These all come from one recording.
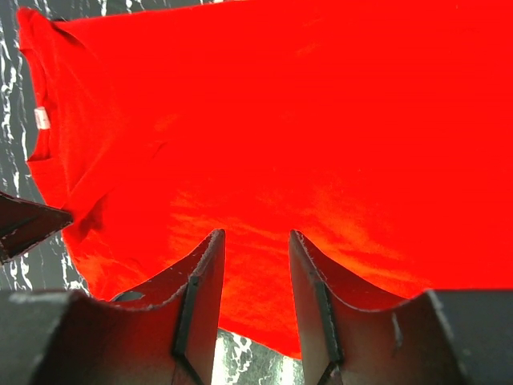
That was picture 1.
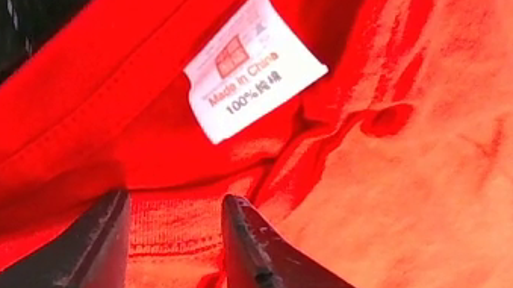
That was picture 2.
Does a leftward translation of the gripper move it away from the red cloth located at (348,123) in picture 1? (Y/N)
Y

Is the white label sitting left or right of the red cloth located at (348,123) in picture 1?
Left

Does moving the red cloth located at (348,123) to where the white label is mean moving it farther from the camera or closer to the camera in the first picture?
Farther

